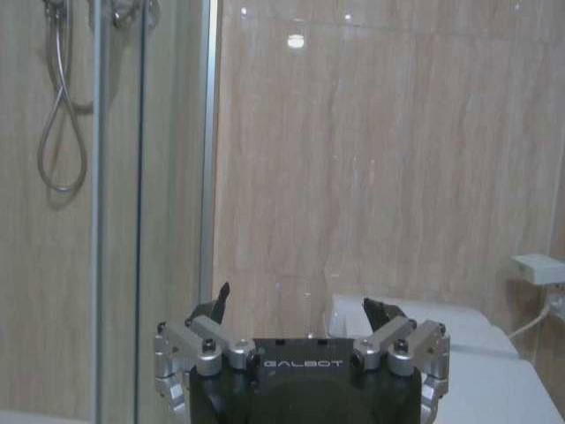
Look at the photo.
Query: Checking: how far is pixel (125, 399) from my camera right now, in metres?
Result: Pixel (125, 399) sits about 0.557 m away.
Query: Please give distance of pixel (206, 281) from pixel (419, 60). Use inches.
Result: Best guess: 33.0 in.
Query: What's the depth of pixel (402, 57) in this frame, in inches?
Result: It's about 34.7 in away.
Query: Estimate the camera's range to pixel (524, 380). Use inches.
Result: That's 21.2 in.
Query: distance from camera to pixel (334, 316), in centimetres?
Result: Roughly 81.0 cm.
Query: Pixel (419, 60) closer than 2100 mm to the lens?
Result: yes
